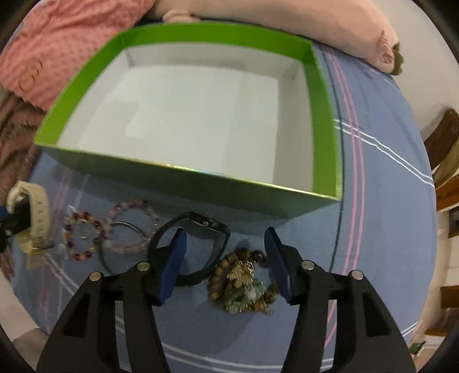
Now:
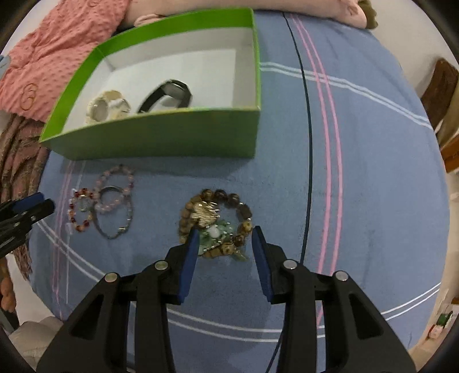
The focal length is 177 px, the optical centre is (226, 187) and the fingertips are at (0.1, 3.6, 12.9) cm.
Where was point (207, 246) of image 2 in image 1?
[241, 306]
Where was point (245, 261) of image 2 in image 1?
[271, 315]
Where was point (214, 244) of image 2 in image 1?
[247, 303]
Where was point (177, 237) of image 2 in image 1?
[205, 291]
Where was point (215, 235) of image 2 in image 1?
[250, 296]
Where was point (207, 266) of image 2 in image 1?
[235, 319]
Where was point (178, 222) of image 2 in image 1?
[208, 279]
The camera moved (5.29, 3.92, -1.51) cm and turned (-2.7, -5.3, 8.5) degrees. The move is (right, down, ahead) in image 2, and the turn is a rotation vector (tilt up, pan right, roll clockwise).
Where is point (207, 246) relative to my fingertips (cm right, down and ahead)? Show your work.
In image 1: (241, 306)
Lens distortion: too large to triangulate
Depth by eye ≈ 13.7 cm
Right of the camera ≈ -1.6 cm
Down from the camera ≈ 4.8 cm
From the fingertips = (right, down, depth) − fingertips = (-1.6, 4.8, 13.7) − (0.1, 3.6, 12.9) = (-1.7, 1.2, 0.8) cm
Between the fingers? maybe
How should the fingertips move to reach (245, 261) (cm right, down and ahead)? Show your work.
In image 1: (271, 315)
Lens distortion: too large to triangulate
Depth by eye ≈ 14.4 cm
Right of the camera ≈ 1.7 cm
Down from the camera ≈ 6.5 cm
From the fingertips = (right, down, depth) − fingertips = (1.7, 6.5, 14.4) − (0.1, 3.6, 12.9) = (1.6, 2.9, 1.5) cm
Between the fingers? no
